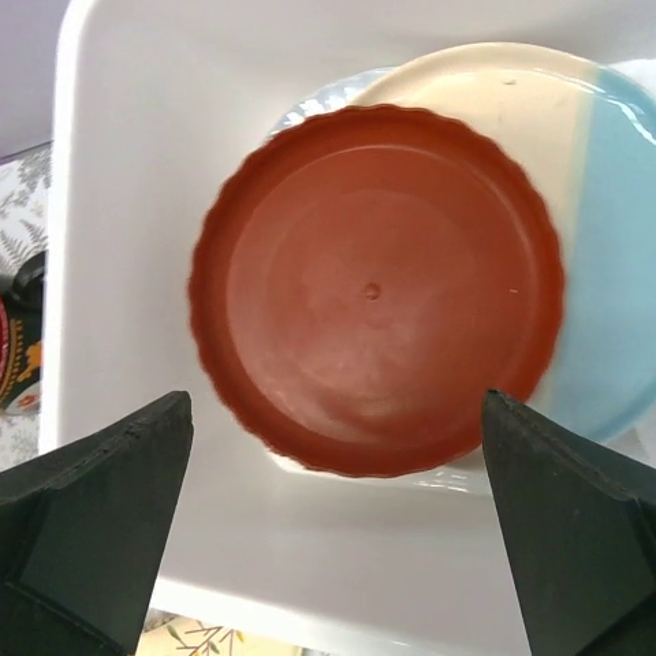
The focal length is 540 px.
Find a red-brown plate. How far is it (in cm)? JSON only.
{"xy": [377, 280], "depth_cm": 25.3}
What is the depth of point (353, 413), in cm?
24.9
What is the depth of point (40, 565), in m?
0.074
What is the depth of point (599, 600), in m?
0.081
